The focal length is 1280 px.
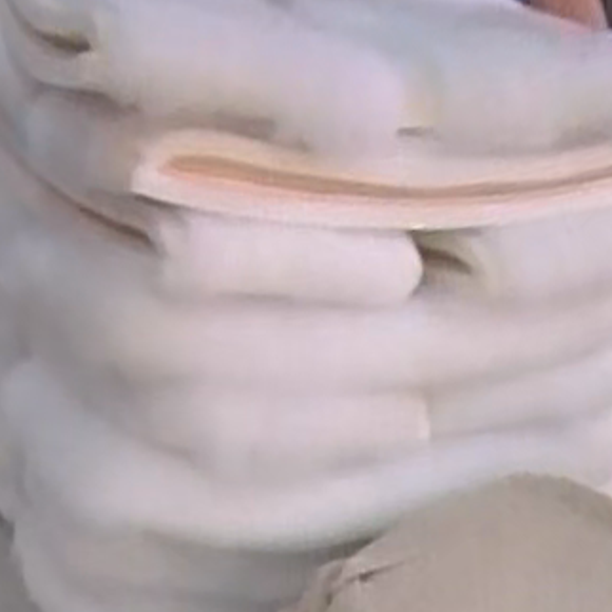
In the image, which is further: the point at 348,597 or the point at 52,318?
the point at 52,318

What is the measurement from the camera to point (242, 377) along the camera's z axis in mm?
812

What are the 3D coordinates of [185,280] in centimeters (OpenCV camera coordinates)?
(-7.3, -1.5, 77.0)

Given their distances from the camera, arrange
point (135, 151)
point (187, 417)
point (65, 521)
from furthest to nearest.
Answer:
point (65, 521), point (187, 417), point (135, 151)

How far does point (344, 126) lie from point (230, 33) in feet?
0.343

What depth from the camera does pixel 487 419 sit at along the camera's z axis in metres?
0.914

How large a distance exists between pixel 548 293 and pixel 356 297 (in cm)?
15.1

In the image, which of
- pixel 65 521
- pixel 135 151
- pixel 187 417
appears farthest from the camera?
pixel 65 521

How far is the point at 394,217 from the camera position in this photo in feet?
2.754

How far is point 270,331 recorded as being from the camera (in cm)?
81.0

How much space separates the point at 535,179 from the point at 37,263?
13.41 inches

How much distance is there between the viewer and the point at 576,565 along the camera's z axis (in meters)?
0.815

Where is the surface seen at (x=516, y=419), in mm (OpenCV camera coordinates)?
(149, 81, 924)

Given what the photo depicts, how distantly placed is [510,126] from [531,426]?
21.8 cm

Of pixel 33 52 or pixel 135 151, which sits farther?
pixel 33 52

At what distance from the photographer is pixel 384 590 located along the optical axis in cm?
78.5

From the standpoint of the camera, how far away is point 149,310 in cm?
78.5

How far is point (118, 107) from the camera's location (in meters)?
0.732

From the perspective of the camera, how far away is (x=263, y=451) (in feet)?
2.737

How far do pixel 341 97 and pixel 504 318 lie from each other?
8.30 inches

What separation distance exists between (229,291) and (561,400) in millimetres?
289

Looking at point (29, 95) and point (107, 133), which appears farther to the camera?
point (29, 95)

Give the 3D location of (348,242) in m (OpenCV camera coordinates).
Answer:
(0.027, -0.040, 0.822)
